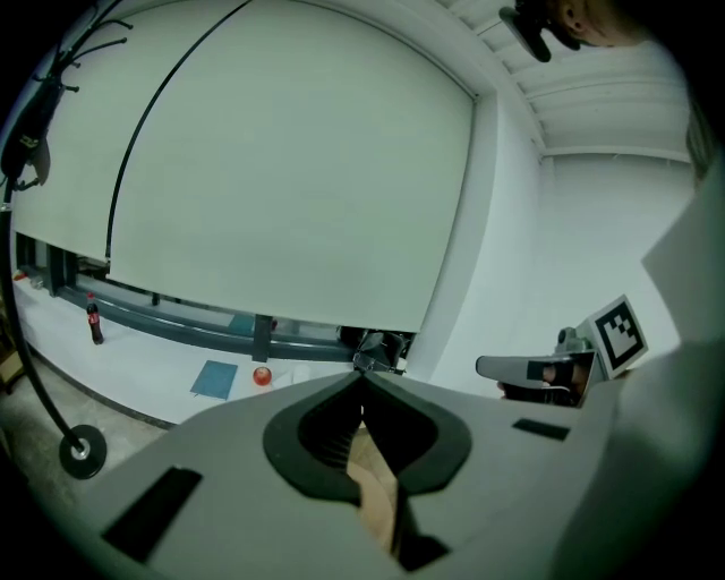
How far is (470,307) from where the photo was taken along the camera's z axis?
88.6cm

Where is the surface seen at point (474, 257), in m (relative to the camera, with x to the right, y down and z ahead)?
(0.615, -0.170, 0.834)

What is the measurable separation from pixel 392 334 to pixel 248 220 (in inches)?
34.89

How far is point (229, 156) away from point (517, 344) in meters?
2.402

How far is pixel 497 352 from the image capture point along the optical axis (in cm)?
130.3

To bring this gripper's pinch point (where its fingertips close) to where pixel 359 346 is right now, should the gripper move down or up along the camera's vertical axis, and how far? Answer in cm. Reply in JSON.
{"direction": "down", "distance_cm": 27.5}

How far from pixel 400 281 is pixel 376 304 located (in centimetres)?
17.6

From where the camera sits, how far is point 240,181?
1.649 ft

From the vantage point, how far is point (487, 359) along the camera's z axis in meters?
0.153

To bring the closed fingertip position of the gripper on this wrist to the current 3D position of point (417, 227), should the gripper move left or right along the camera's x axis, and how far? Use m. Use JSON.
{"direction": "right", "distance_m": 0.284}

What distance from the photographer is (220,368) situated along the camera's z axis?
1.978 feet

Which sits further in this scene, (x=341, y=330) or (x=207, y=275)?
(x=341, y=330)

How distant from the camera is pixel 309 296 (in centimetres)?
73.0

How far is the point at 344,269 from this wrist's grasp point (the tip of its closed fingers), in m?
0.670

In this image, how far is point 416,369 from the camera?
3.381 feet

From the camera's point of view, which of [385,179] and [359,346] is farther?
[359,346]

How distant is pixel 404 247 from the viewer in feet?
2.797

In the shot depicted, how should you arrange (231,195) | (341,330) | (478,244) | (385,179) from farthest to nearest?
1. (341,330)
2. (478,244)
3. (385,179)
4. (231,195)

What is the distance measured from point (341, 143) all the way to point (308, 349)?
3.472 feet

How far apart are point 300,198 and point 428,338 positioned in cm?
101.5

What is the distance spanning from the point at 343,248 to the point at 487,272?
33.04 inches

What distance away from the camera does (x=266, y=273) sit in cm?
63.6

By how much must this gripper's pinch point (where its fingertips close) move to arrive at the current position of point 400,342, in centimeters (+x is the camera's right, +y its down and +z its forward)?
(19.9, 23.7, 77.2)

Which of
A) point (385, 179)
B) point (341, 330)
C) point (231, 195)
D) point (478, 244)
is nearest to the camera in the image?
point (231, 195)

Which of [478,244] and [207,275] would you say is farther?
[478,244]

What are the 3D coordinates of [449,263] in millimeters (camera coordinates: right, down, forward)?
(530, -154, 969)

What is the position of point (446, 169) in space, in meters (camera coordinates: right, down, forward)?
(0.501, -0.705, 0.829)
